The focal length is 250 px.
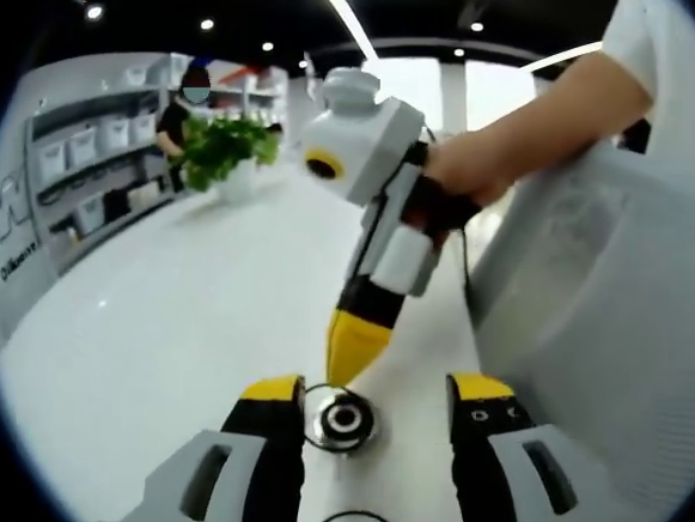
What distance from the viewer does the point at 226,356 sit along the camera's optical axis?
8.18 inches

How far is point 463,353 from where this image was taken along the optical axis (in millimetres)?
183

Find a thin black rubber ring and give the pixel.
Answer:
(310, 411)

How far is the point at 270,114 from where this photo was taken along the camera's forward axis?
3636 mm

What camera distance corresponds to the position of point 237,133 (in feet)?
2.064

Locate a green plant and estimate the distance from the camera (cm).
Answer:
(224, 149), 62.8 cm

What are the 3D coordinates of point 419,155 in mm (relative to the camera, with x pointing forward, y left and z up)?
(144, -43, 66)

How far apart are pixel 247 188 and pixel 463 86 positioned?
5013 millimetres

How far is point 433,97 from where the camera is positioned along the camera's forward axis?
397.8 centimetres

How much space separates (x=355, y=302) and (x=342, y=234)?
298 mm

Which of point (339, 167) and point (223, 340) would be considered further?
point (223, 340)

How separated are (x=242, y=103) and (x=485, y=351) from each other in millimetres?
3794

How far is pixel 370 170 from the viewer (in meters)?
0.147

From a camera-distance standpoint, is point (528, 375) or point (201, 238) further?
point (201, 238)

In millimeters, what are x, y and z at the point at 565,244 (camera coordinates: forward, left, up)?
(152, -177, 13)

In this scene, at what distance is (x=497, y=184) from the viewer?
0.528ft

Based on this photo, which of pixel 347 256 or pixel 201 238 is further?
pixel 201 238

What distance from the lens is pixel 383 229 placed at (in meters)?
0.135

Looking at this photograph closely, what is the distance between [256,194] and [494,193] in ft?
2.613

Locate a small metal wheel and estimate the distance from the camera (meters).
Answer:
(343, 419), 0.132 meters
